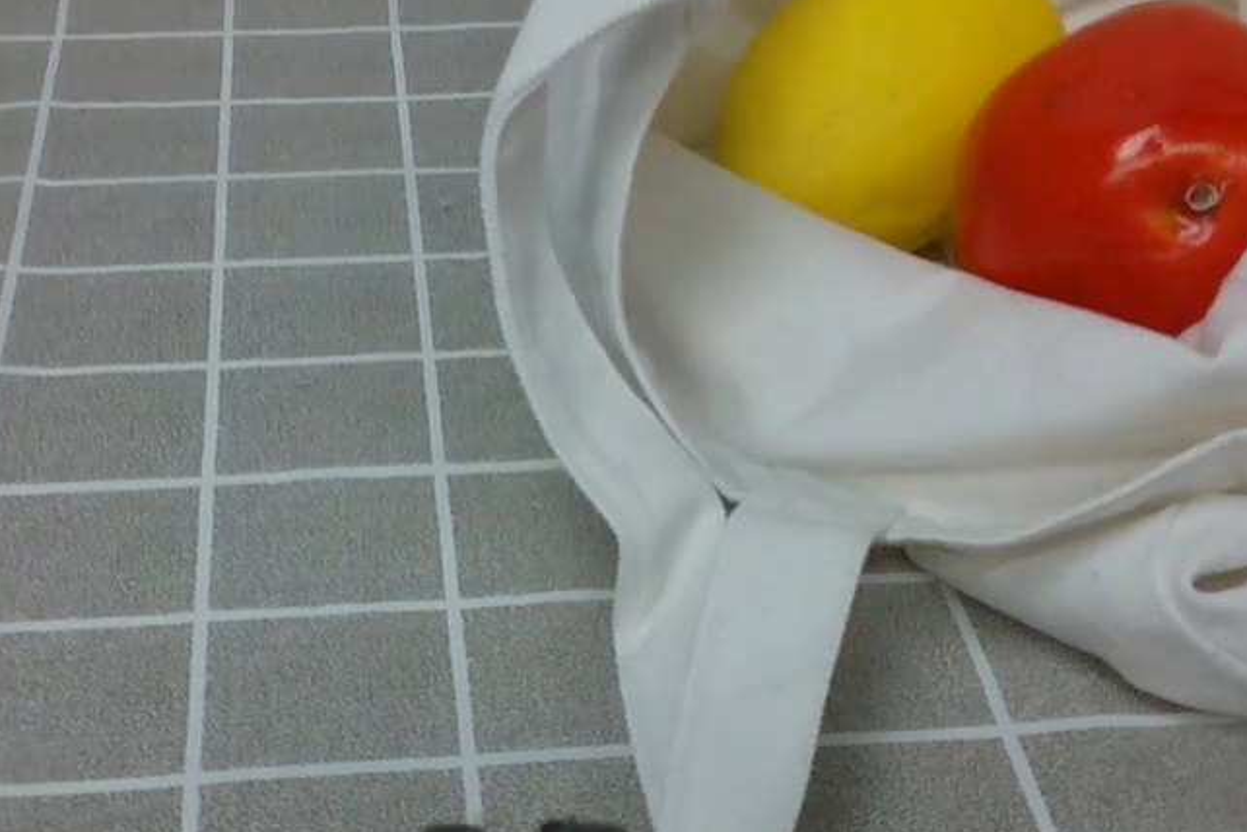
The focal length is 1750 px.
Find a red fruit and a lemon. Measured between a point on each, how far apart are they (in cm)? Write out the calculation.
Red fruit: pixel (1150, 131), depth ≈ 31.6 cm
Lemon: pixel (875, 63), depth ≈ 36.6 cm
Offset across the image ≈ 4.6 cm
Depth offset = 36.6 - 31.6 = 5.0 cm
Distance = √(offset across the image² + depth offset²) = √(4.6² + 5.0²) = 6.8 cm
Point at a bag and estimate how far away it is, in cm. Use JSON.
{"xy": [1203, 494], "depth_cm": 29.3}
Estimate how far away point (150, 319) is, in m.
0.389
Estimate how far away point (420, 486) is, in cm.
35.0
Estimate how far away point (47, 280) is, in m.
0.400
